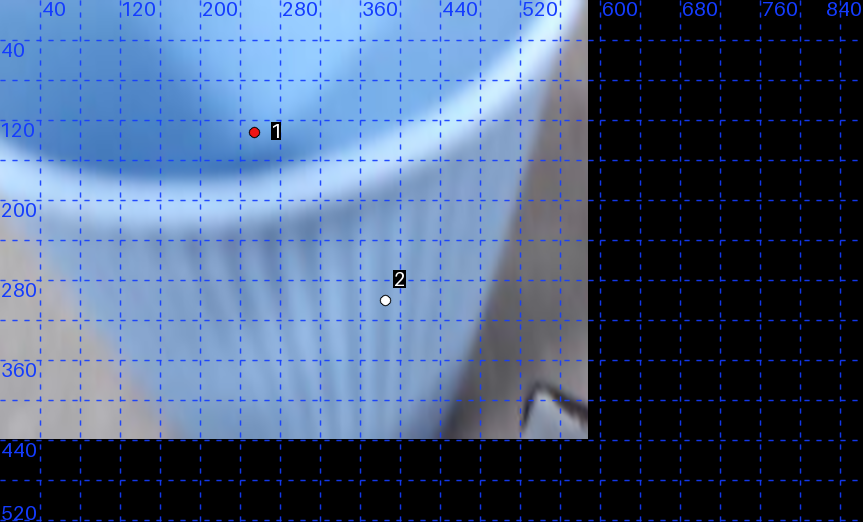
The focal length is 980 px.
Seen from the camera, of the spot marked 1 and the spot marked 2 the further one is the spot marked 1.
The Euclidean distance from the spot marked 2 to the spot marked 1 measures 7.3 centimetres.
